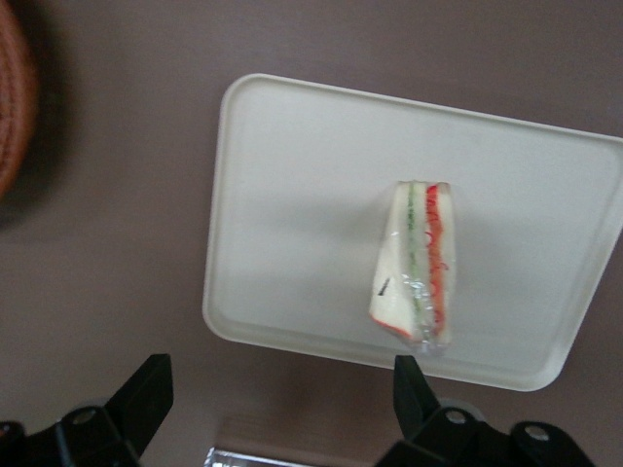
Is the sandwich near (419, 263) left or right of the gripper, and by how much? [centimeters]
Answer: right 9.8
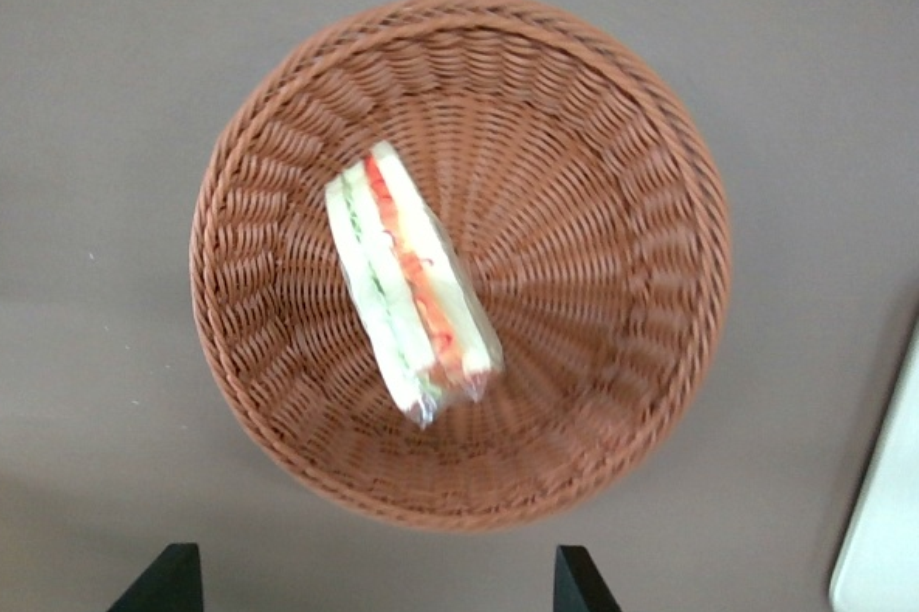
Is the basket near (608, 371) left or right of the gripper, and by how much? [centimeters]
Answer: right 12.6
